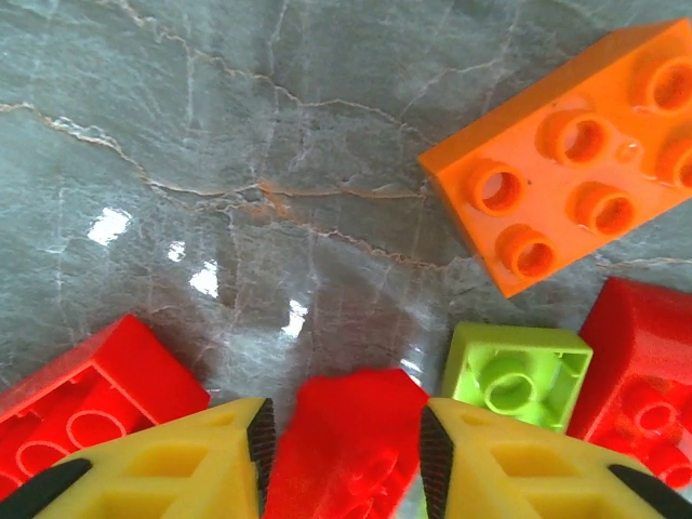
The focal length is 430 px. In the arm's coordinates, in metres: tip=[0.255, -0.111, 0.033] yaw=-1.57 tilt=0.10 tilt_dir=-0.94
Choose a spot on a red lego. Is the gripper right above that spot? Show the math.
Red lego: at (345, 416)
Going straight down, the gripper lands at: (341, 375)
Error right in the image ≈ 0.000 m
Error up in the image ≈ -0.005 m
Image right, in the arm's axes = (cos(yaw), sin(yaw)) = (cos(-1.57), sin(-1.57)) = (0.001, -1.000)
Image up, in the arm's axes = (-sin(yaw), cos(yaw)) = (1.000, 0.001)
Move = error right × image right + error up × image up = 0.000 × (0.001, -1.000) + (-0.005) × (1.000, 0.001) = (-0.005, 0.000) m
Goal = tip + move = (0.255, -0.111) + (-0.005, 0.000) = (0.250, -0.111) m
Length of the move = √((-0.005)² + 0.000²) = 0.005 m
Lined up (within 0.02 m)? 0.005 < 0.02, so yes
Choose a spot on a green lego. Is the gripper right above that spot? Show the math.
Green lego: at (517, 374)
Going straight down, the gripper lands at: (341, 375)
Error right in the image ≈ 0.043 m
Error up in the image ≈ 0.002 m
Image right, in the arm's axes = (cos(yaw), sin(yaw)) = (cos(-1.57), sin(-1.57)) = (0.001, -1.000)
Image up, in the arm's axes = (-sin(yaw), cos(yaw)) = (1.000, 0.001)
Move = error right × image right + error up × image up = 0.043 × (0.001, -1.000) + 0.002 × (1.000, 0.001) = (0.002, -0.043) m
Goal = tip + move = (0.255, -0.111) + (0.002, -0.043) = (0.257, -0.154) m
Length of the move = √(0.002² + (-0.043)²) = 0.043 m
Lined up (within 0.02 m)? 0.043 ≥ 0.02, so no
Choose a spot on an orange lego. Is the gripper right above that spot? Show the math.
Orange lego: at (574, 152)
Going straight down, the gripper lands at: (341, 375)
Error right in the image ≈ 0.043 m
Error up in the image ≈ 0.056 m
Image right, in the arm's axes = (cos(yaw), sin(yaw)) = (cos(-1.57), sin(-1.57)) = (0.001, -1.000)
Image up, in the arm's axes = (-sin(yaw), cos(yaw)) = (1.000, 0.001)
Move = error right × image right + error up × image up = 0.043 × (0.001, -1.000) + 0.056 × (1.000, 0.001) = (0.056, -0.043) m
Goal = tip + move = (0.255, -0.111) + (0.056, -0.043) = (0.311, -0.154) m
Length of the move = √(0.056² + (-0.043)²) = 0.071 m
Lined up (within 0.02 m)? 0.071 ≥ 0.02, so no
